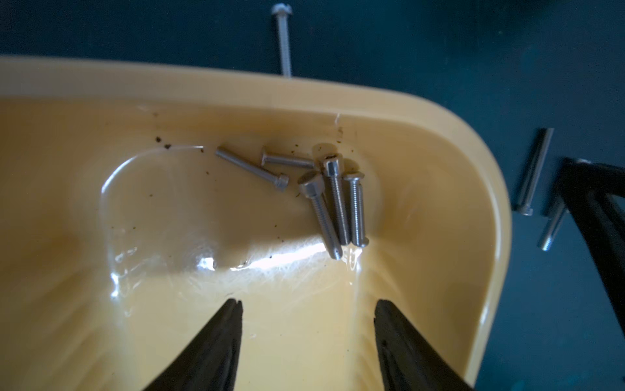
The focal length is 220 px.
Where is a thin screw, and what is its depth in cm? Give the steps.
Pixel: (356, 207)
Opposite edges: (353, 172), (358, 246)
Apparent size = √((358 - 353)² + (246 - 172)²) = 74 px
Real size ≈ 3.9 cm
Distance = focal length × real size / apparent size = 220 × 3.9 / 74 = 11.6 cm
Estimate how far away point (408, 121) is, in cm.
5.5
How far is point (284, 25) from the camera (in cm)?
9.5
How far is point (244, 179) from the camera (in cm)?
10.8
